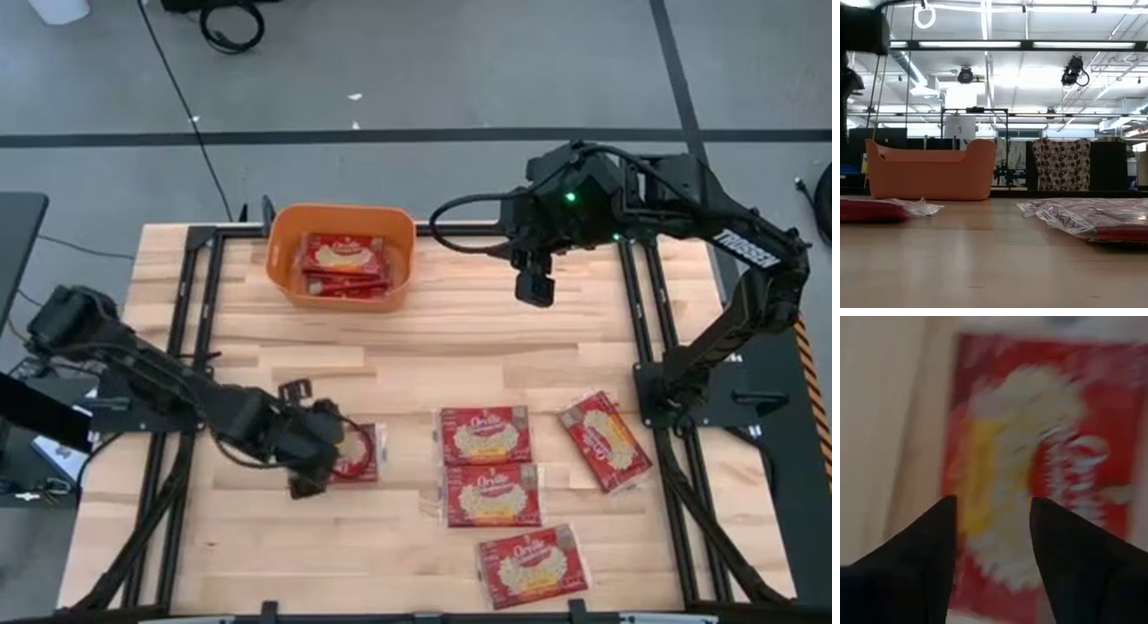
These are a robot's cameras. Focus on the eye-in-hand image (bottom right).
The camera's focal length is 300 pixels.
Query: If the gripper were to line up with the flat red popcorn packet at pixel 1052,456, would it shift left or right?
a. right
b. left
Result: a. right
Query: Along the tool's pointing axis, how far past the tip is the flat red popcorn packet at pixel 1052,456?
a. 61 millimeters
b. 29 millimeters
Result: a. 61 millimeters
